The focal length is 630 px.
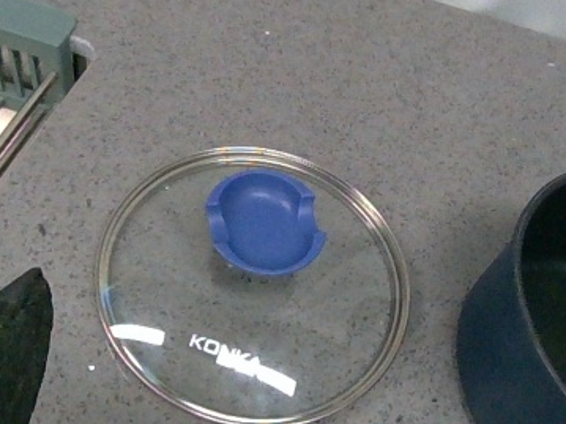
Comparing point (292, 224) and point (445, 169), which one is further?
point (445, 169)

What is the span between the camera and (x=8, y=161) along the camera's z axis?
0.422 meters

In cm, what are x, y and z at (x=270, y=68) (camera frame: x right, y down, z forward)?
(-1.0, -10.5, 45.8)

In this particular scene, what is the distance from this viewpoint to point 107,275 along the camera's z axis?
32.7cm

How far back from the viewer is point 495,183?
427 mm

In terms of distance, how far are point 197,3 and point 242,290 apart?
259 mm

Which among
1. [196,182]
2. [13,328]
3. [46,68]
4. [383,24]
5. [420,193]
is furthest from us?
[383,24]

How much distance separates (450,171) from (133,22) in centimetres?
25.6

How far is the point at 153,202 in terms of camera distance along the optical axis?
368 millimetres

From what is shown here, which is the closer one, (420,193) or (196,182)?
(196,182)

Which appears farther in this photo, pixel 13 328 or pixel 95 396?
pixel 95 396

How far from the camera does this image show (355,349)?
334mm

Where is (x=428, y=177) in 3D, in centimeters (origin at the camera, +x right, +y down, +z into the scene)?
(9.5, -2.3, 42.0)

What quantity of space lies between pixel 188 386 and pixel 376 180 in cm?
18.2

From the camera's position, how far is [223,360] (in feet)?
1.040

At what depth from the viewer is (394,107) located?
0.457 meters

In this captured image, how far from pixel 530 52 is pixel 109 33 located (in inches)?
13.44

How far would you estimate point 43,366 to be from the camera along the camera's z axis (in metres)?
0.095

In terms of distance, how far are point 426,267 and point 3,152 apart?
292 millimetres

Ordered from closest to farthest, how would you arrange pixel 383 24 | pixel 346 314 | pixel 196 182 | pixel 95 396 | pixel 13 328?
pixel 13 328
pixel 95 396
pixel 346 314
pixel 196 182
pixel 383 24

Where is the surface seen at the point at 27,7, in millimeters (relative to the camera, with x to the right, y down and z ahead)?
(-191, -153, 452)

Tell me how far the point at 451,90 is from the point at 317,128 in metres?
0.120

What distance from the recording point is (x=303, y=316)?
34.0 centimetres
